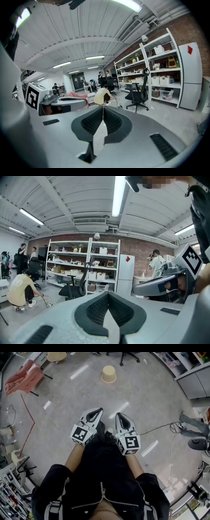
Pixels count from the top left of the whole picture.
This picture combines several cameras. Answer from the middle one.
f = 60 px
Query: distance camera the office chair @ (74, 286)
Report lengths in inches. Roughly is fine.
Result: Somewhere near 56in.
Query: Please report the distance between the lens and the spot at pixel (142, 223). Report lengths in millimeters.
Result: That's 1997mm.
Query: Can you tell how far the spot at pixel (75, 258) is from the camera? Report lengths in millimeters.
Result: That's 2596mm.
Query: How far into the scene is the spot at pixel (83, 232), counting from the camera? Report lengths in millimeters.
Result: The depth is 2597mm.
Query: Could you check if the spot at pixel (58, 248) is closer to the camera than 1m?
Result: no
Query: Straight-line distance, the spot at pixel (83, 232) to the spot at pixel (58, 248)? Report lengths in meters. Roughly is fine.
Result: Roughly 1.59m in a straight line.
